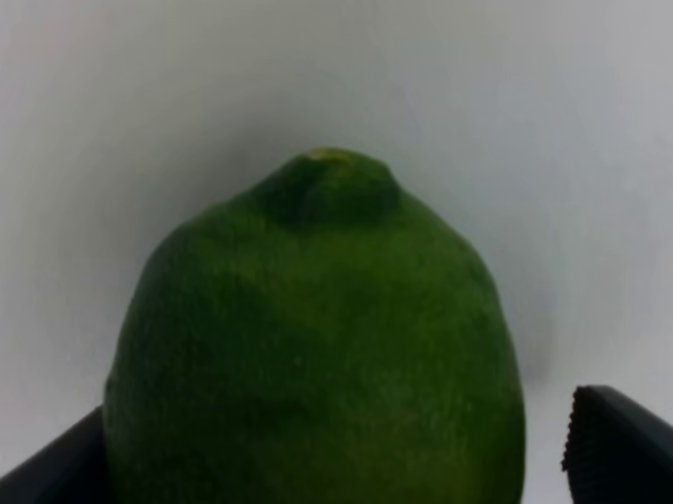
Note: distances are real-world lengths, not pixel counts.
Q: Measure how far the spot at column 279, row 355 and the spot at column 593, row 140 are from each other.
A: 7.1 cm.
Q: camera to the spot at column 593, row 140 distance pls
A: 11.4 cm.
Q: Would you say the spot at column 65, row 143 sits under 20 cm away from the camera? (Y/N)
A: Y.
